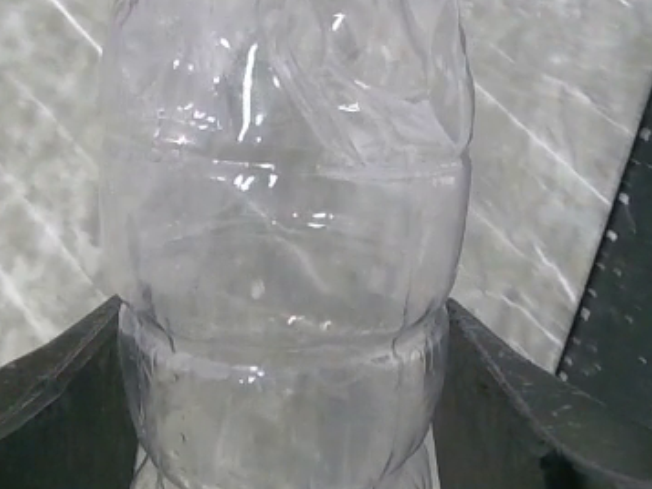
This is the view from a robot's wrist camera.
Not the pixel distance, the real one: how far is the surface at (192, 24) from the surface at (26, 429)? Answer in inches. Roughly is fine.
The distance separating the surface at (192, 24) and the surface at (26, 429) is roughly 2 in.
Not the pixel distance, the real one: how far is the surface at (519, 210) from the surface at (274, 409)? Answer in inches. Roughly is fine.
The distance separating the surface at (519, 210) and the surface at (274, 409) is roughly 10 in.
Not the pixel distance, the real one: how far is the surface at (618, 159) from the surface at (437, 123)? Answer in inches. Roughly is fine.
The distance separating the surface at (618, 159) and the surface at (437, 123) is roughly 11 in.
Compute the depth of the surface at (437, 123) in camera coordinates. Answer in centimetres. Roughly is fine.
From the lens, the surface at (437, 123) is about 10 cm away.
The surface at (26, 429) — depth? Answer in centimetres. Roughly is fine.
The distance from the camera to the surface at (26, 429) is 8 cm.
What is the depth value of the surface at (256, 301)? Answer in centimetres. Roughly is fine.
The surface at (256, 301) sits 10 cm from the camera.
